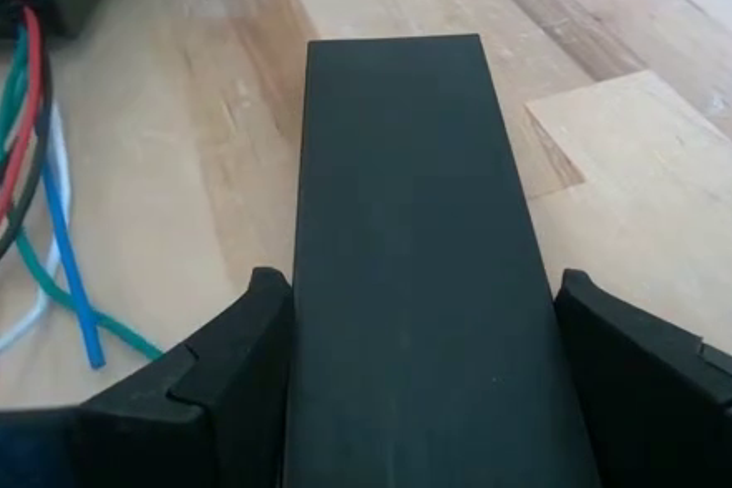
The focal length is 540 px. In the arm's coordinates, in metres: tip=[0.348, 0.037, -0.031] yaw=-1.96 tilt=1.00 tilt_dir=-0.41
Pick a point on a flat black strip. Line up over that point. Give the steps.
Flat black strip: at (402, 209)
Where the gripper would land: (436, 303)
Gap right in the image ≈ -0.007 m
Gap up in the image ≈ 0.014 m
Image right, in the arm's axes = (cos(yaw), sin(yaw)) = (cos(-1.96), sin(-1.96)) = (-0.379, -0.925)
Image up, in the arm's axes = (-sin(yaw), cos(yaw)) = (0.925, -0.379)
Move = gap right · image right + gap up · image up = -0.007 · (-0.379, -0.925) + 0.014 · (0.925, -0.379) = (0.016, 0.001) m
Goal = tip + move = (0.348, 0.037) + (0.016, 0.001) = (0.364, 0.038) m
Length of the move = √(0.016² + 0.001²) = 0.016 m
Lined up before the move (within 0.02 m)? 0.016 < 0.02, so yes
